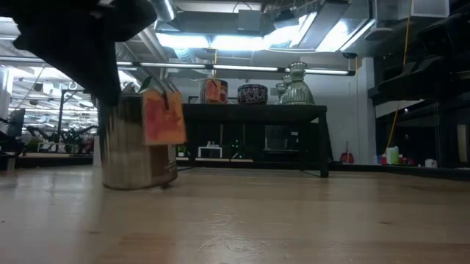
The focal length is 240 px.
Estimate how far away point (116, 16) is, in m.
0.213
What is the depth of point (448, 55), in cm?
35.3
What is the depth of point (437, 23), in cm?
33.5
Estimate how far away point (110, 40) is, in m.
0.217
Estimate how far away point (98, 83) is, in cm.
20.5
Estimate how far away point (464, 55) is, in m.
0.327
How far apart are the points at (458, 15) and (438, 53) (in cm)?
5.5
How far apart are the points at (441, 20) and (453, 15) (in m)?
0.013
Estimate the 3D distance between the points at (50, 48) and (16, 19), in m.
0.027
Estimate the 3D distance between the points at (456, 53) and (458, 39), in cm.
2.0
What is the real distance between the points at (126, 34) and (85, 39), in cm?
10.5
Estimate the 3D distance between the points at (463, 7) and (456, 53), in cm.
10.1
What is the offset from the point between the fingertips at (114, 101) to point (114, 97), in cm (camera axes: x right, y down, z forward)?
0.3, -0.3, -0.6
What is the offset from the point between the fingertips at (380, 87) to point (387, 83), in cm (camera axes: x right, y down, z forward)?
0.6, -0.5, -0.6
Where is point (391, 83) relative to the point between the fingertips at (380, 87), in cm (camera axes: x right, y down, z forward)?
1.1, -0.4, -0.7
